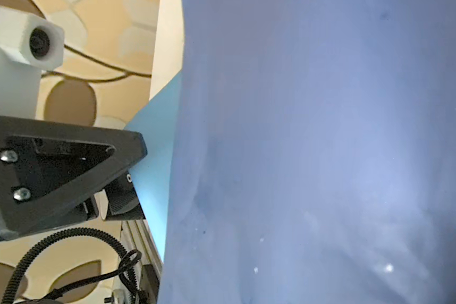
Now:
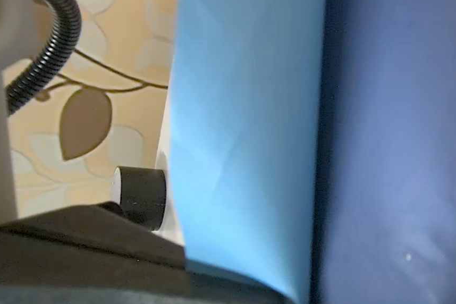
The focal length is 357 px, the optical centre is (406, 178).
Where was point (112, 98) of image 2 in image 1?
[96, 88]
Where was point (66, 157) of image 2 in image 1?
hidden
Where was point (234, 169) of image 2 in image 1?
moved
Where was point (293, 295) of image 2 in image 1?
moved
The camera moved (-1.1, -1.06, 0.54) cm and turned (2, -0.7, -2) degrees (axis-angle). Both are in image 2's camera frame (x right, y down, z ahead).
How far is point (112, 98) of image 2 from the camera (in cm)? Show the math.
Same point in image 1: (96, 88)
Lens distortion: small, but non-square pixels can throw off triangulation
Estimated depth ≈ 55.0 cm
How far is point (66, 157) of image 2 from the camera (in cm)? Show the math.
Same point in image 1: hidden, so can't triangulate
Estimated depth ≈ 53.9 cm
